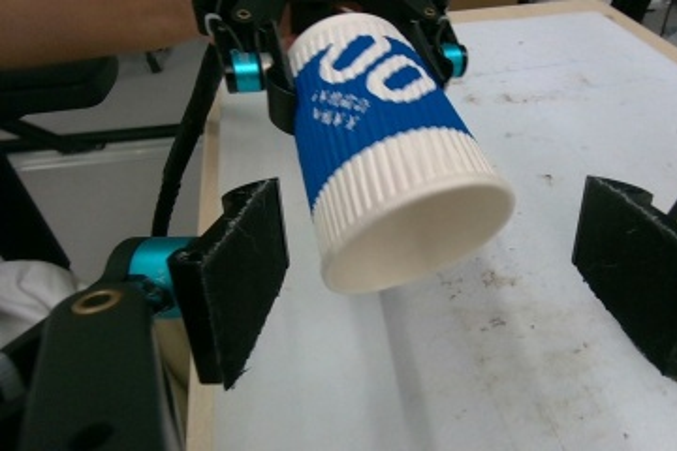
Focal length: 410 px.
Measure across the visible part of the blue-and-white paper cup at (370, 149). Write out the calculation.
Real size ≈ 5.6 cm
Endpoints: (302, 163), (466, 131)
Size in pixels = √((466 − 302)² + (163 − 131)²) = 167 px
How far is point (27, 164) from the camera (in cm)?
138.5
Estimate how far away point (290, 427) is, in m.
0.203
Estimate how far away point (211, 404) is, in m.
0.211
